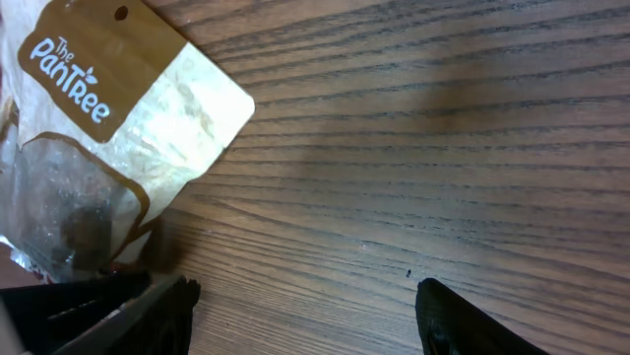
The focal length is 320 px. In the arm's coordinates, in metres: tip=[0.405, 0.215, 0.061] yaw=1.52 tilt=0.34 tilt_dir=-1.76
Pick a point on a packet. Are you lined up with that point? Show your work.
Packet: pixel (125, 112)
Where the gripper would land: (358, 199)
Gap right in the image ≈ -0.124 m
Gap up in the image ≈ 0.035 m
Image right, in the arm's axes = (cos(yaw), sin(yaw)) = (cos(1.52), sin(1.52)) = (0.051, 0.999)
Image up, in the arm's axes = (-sin(yaw), cos(yaw)) = (-0.999, 0.051)
Move = gap right × image right + gap up × image up = -0.124 × (0.051, 0.999) + 0.035 × (-0.999, 0.051) = (-0.041, -0.122) m
Target = tip + move = (0.405, 0.215) + (-0.041, -0.122) = (0.364, 0.093) m
Length of the move = √((-0.041)² + (-0.122)²) = 0.129 m
Lined up (within 0.02 m)? 0.129 ≥ 0.02, so no
